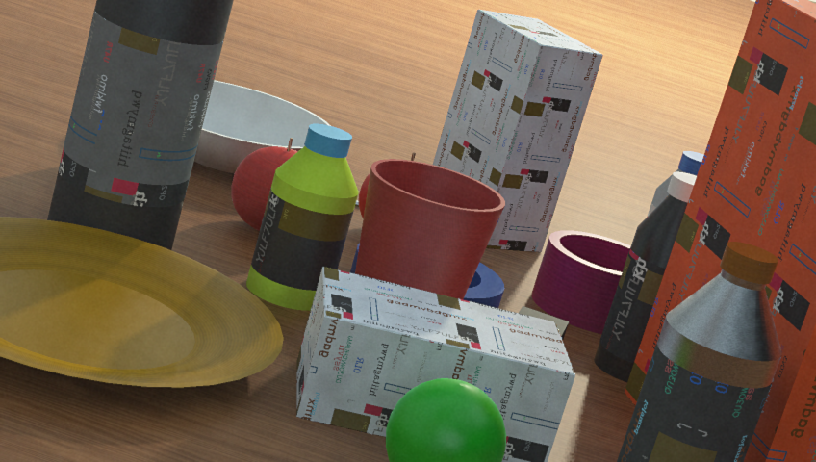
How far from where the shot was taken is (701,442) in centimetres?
101.1

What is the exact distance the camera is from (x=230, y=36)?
194.4 centimetres

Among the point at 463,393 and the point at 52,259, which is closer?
the point at 463,393

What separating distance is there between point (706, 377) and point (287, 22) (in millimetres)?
1176

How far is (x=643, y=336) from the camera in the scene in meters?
1.225

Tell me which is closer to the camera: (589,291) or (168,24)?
(168,24)

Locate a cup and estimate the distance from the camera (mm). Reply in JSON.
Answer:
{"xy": [425, 228], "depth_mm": 1141}

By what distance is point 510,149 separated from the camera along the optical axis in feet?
4.720

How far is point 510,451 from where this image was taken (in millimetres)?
1066

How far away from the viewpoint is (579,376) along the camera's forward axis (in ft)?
4.084

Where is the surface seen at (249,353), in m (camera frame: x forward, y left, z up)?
(1.084, 0.095, -0.074)

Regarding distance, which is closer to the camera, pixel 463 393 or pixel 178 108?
pixel 463 393

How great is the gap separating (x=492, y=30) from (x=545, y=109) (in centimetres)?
8.3

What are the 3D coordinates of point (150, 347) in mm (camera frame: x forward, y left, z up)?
(1079, 154, -70)

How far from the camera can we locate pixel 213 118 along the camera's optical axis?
1.557 meters

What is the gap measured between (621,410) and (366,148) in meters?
0.526

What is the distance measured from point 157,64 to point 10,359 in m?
0.272

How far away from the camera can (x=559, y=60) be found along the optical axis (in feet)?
4.683
